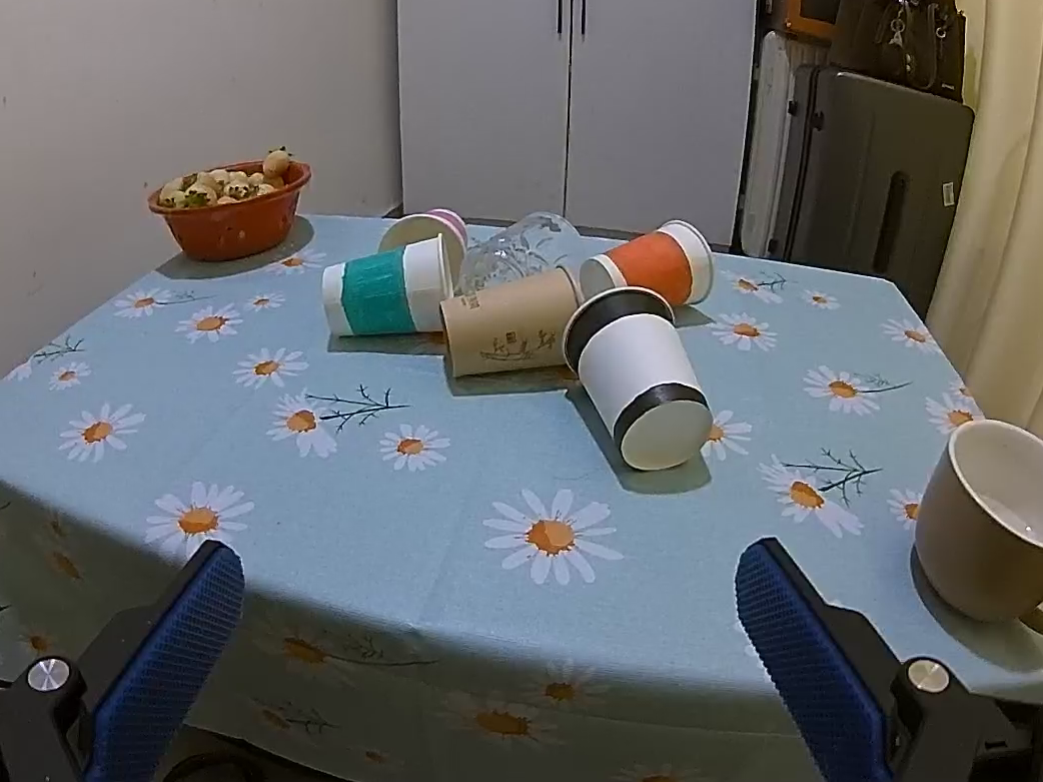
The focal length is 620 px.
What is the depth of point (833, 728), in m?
0.067
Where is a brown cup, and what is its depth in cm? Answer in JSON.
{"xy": [510, 332], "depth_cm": 38.5}
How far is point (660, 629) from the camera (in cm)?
24.4
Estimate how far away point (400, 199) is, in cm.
188.5
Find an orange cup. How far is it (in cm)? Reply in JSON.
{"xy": [654, 264], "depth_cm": 45.5}
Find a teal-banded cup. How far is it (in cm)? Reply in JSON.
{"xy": [388, 287], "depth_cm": 42.5}
